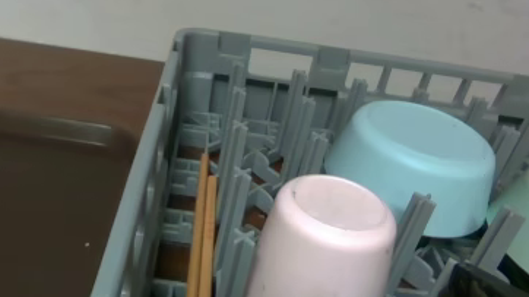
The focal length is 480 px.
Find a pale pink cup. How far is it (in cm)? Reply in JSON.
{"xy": [316, 287], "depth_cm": 20.9}
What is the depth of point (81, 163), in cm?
41.1
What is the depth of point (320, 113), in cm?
47.1
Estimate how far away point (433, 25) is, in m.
0.575
